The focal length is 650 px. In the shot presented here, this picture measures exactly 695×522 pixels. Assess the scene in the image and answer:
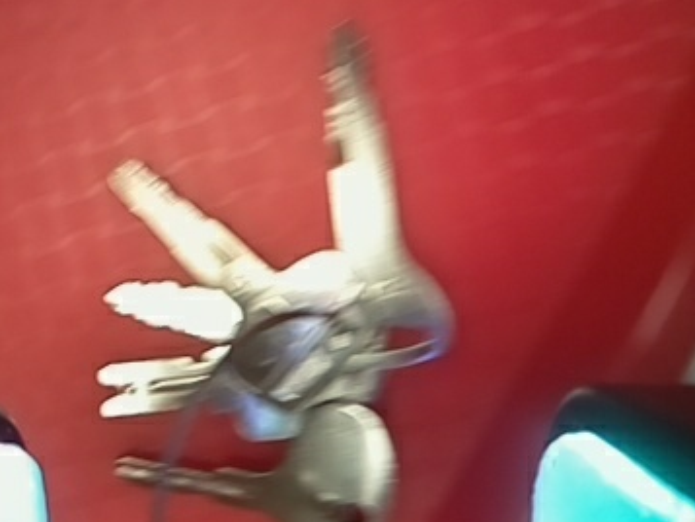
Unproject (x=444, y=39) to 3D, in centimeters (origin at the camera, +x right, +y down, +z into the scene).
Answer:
(1.9, -4.3, 12.4)

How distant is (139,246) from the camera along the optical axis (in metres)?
0.12

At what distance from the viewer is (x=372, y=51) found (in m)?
0.12

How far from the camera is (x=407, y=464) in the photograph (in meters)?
0.13

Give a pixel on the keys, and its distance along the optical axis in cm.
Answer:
[275,361], 12.4 cm

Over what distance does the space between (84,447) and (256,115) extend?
2.93 inches

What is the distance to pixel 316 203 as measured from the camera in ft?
0.41

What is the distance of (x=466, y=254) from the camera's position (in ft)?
0.41

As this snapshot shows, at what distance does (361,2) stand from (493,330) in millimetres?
68

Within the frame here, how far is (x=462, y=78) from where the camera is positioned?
12.4 cm

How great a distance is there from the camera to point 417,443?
126mm

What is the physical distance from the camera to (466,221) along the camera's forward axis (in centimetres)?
12.5

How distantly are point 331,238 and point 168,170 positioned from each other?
35 millimetres

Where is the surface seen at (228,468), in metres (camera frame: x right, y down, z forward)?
(-0.023, 0.040, 0.125)

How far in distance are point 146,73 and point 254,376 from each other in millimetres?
64
